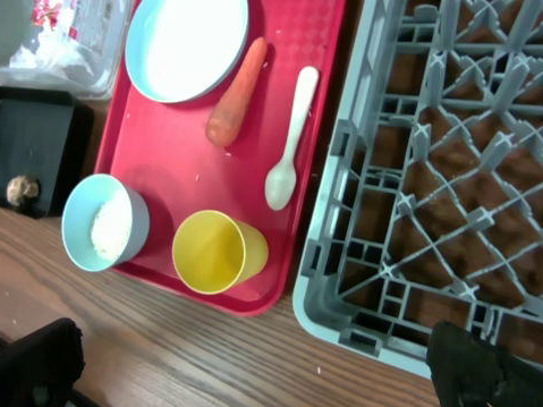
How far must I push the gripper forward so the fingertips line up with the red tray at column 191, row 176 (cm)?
35.3 cm

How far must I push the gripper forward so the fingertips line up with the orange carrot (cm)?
33.8 cm

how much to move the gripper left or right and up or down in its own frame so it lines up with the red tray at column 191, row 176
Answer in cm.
7.9 cm left, then 8.6 cm down

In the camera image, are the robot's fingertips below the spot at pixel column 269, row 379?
no

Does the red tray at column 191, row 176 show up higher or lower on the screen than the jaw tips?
higher

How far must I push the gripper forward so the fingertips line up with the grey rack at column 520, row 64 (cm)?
18.8 cm

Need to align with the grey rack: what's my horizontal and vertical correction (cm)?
17.7 cm right, then 5.5 cm up

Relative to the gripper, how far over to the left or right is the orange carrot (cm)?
2.8 cm left

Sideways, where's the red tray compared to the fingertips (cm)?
7.9 cm left

